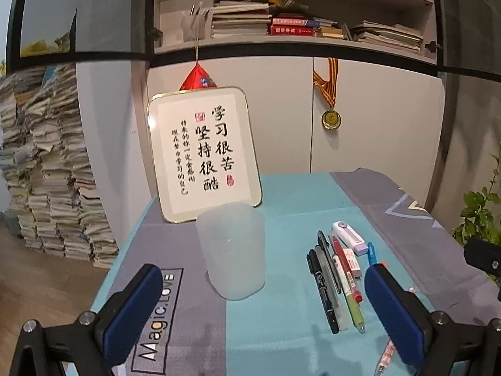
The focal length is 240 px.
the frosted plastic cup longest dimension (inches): 4.4
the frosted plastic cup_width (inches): 2.6
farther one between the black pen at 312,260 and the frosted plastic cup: black pen
